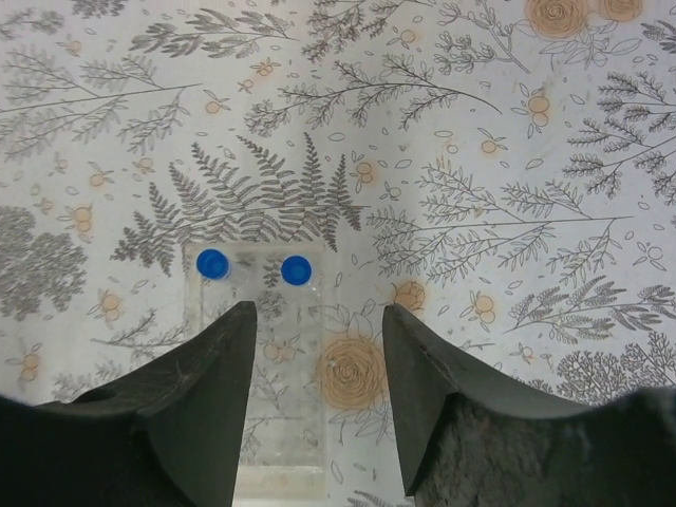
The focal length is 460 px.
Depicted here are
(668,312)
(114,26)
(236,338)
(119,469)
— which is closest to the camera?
(119,469)

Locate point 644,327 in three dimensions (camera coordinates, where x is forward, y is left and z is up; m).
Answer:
(0.271, -0.179, -0.044)

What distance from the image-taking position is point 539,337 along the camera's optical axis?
0.888 feet

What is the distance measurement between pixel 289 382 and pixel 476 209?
0.504ft

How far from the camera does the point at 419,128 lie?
0.951 ft

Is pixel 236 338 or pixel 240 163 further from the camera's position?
pixel 240 163

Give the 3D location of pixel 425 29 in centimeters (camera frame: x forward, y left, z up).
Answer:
(29.9, -5.6, 14.6)

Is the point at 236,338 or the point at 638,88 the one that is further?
the point at 638,88

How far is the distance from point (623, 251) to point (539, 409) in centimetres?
25.7

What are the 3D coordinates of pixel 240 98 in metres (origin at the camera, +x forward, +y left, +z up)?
(0.294, 0.064, 0.100)

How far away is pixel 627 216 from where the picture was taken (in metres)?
0.280

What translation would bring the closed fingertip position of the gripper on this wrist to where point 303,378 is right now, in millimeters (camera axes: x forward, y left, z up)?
(120, 14, -54)

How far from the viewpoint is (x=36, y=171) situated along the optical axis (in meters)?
0.289

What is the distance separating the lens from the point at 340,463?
0.860ft

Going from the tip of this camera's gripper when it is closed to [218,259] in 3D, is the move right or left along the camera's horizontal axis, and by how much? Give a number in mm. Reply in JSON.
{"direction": "left", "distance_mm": 45}

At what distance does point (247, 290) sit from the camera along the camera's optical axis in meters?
0.276

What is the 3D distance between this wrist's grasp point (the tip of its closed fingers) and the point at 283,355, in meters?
0.131

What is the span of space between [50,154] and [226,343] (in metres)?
0.264

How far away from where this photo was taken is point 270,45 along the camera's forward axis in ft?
0.982

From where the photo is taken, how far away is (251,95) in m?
0.295

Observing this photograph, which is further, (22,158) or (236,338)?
(22,158)

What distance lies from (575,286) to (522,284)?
0.031 m

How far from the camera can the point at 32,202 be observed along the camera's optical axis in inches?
11.27

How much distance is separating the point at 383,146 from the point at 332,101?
44 millimetres

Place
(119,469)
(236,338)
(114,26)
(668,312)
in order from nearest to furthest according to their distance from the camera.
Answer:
(119,469) < (236,338) < (668,312) < (114,26)

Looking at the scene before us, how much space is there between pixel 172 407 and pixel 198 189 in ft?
0.778

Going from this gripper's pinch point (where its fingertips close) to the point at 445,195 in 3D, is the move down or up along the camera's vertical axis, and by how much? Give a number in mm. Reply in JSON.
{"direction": "up", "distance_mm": 55}
